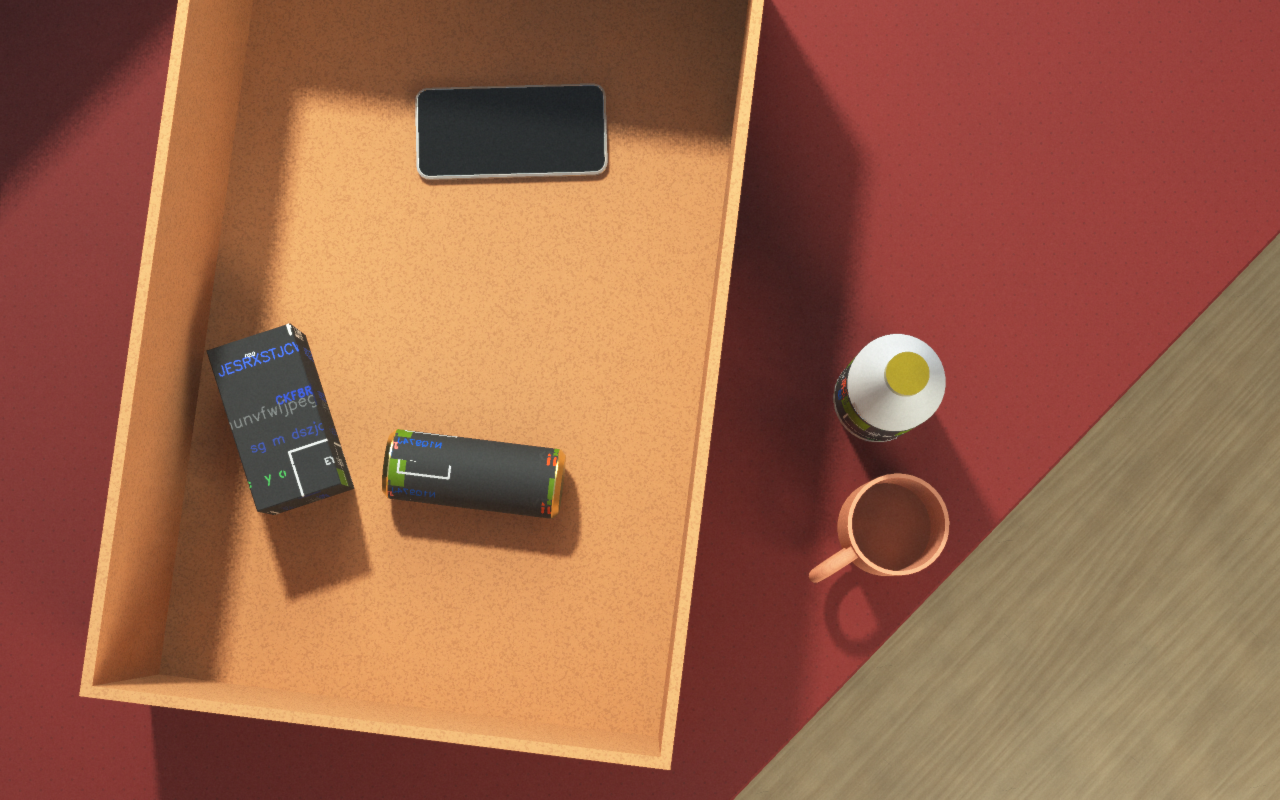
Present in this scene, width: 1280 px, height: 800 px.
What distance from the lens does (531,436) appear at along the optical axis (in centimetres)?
180.1

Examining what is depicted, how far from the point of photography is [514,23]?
5.996ft

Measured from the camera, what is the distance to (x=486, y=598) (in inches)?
70.52

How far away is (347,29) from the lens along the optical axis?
5.995 feet

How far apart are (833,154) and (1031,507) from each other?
0.906m

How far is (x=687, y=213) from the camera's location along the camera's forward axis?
5.955ft

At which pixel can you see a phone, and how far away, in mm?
(511, 131), 1812 mm

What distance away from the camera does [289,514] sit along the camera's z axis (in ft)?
5.895

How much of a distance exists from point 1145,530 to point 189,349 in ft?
4.157

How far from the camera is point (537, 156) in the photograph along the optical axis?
1811 millimetres

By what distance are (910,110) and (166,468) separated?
2.076 ft

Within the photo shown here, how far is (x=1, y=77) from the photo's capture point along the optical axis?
1828 mm

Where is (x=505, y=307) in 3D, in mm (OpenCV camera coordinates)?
(-104, -72, 1809)

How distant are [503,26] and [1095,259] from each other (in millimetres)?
495

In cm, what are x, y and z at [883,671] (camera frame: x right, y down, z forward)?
(27.2, 30.3, 260.8)

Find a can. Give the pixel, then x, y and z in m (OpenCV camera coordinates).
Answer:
(473, 473), at (-0.124, 0.055, 1.746)
